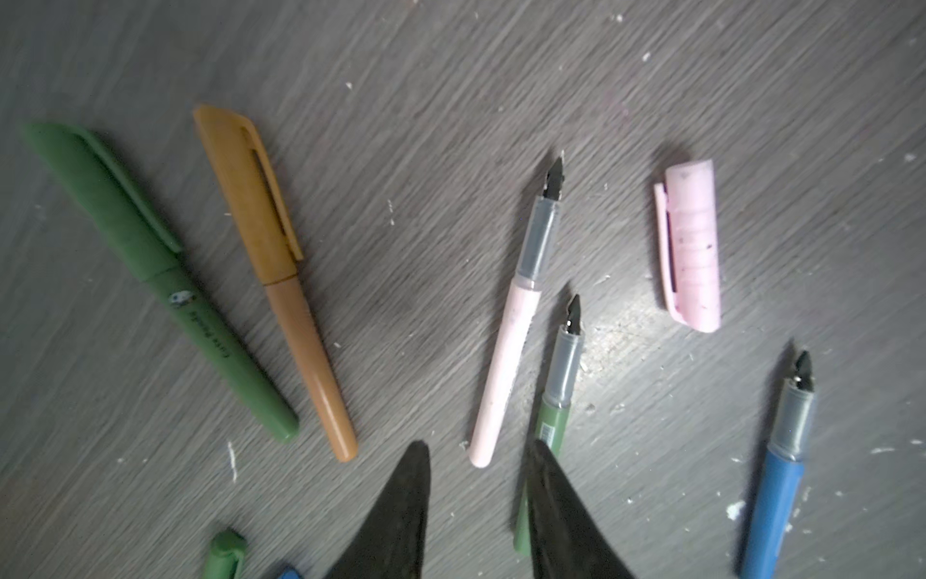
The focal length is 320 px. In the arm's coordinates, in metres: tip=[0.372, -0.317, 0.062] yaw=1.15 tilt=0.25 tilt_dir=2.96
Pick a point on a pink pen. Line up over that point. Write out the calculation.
Pink pen: at (505, 362)
Spot straight below the gripper: (477, 376)
Offset right in the picture ≈ 0.011 m
Offset up in the picture ≈ 0.012 m
Picture right, in the arm's axes = (cos(yaw), sin(yaw)) = (cos(1.15), sin(1.15)) = (0.408, 0.913)
Picture up, in the arm's axes = (-sin(yaw), cos(yaw)) = (-0.913, 0.408)
Move = offset right · picture right + offset up · picture up = 0.011 · (0.408, 0.913) + 0.012 · (-0.913, 0.408) = (-0.006, 0.015) m
New position = tip + move = (0.372, -0.317) + (-0.006, 0.015) = (0.366, -0.302) m
Length of the move = √((-0.006)² + 0.015²) = 0.016 m
Lined up before the move (within 0.02 m)? 0.016 < 0.02, so yes
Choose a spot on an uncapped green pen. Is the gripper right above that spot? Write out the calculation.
Uncapped green pen: at (556, 395)
Spot straight below the gripper: (477, 376)
Offset right in the picture ≈ 0.032 m
Offset up in the picture ≈ -0.002 m
Picture right, in the arm's axes = (cos(yaw), sin(yaw)) = (cos(1.15), sin(1.15)) = (0.408, 0.913)
Picture up, in the arm's axes = (-sin(yaw), cos(yaw)) = (-0.913, 0.408)
Move = offset right · picture right + offset up · picture up = 0.032 · (0.408, 0.913) + (-0.002) · (-0.913, 0.408) = (0.015, 0.028) m
New position = tip + move = (0.372, -0.317) + (0.015, 0.028) = (0.387, -0.289) m
Length of the move = √(0.015² + 0.028²) = 0.032 m
Lined up (within 0.02 m)? 0.032 ≥ 0.02, so no
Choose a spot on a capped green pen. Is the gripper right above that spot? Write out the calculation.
Capped green pen: at (151, 269)
Spot straight below the gripper: (477, 376)
Offset right in the picture ≈ -0.122 m
Offset up in the picture ≈ 0.046 m
Picture right, in the arm's axes = (cos(yaw), sin(yaw)) = (cos(1.15), sin(1.15)) = (0.408, 0.913)
Picture up, in the arm's axes = (-sin(yaw), cos(yaw)) = (-0.913, 0.408)
Move = offset right · picture right + offset up · picture up = -0.122 · (0.408, 0.913) + 0.046 · (-0.913, 0.408) = (-0.092, -0.093) m
New position = tip + move = (0.372, -0.317) + (-0.092, -0.093) = (0.280, -0.410) m
Length of the move = √((-0.092)² + (-0.093)²) = 0.131 m
Lined up (within 0.02 m)? 0.131 ≥ 0.02, so no
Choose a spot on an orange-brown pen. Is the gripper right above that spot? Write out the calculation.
Orange-brown pen: at (284, 301)
Spot straight below the gripper: (477, 376)
Offset right in the picture ≈ -0.073 m
Offset up in the picture ≈ 0.034 m
Picture right, in the arm's axes = (cos(yaw), sin(yaw)) = (cos(1.15), sin(1.15)) = (0.408, 0.913)
Picture up, in the arm's axes = (-sin(yaw), cos(yaw)) = (-0.913, 0.408)
Move = offset right · picture right + offset up · picture up = -0.073 · (0.408, 0.913) + 0.034 · (-0.913, 0.408) = (-0.061, -0.053) m
New position = tip + move = (0.372, -0.317) + (-0.061, -0.053) = (0.311, -0.370) m
Length of the move = √((-0.061)² + (-0.053)²) = 0.081 m
Lined up (within 0.02 m)? 0.081 ≥ 0.02, so no
